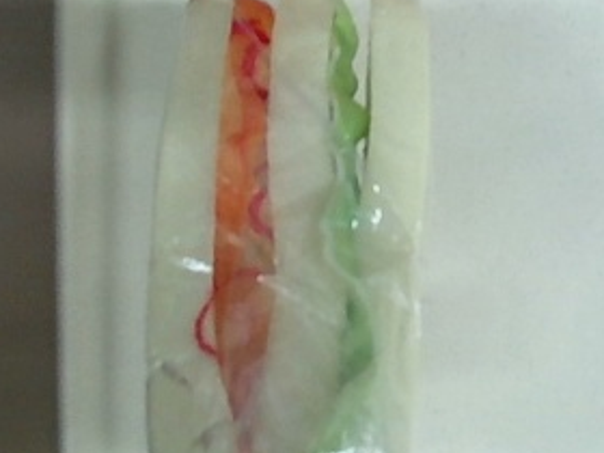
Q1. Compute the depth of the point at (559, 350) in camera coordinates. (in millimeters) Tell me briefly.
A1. 268 mm.

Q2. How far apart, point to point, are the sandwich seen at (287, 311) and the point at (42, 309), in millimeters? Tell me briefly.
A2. Approximately 178 mm.

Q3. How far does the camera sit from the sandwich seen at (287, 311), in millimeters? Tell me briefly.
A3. I'd say 119 mm.

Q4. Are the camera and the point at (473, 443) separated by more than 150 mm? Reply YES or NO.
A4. YES

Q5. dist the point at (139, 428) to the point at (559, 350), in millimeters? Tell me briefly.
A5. My estimate is 139 mm.

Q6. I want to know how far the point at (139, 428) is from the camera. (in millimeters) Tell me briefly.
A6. Roughly 287 mm from the viewpoint.

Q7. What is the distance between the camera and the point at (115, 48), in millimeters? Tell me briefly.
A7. Depth: 247 mm.

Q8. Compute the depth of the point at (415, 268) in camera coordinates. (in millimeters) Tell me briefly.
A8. Approximately 124 mm.

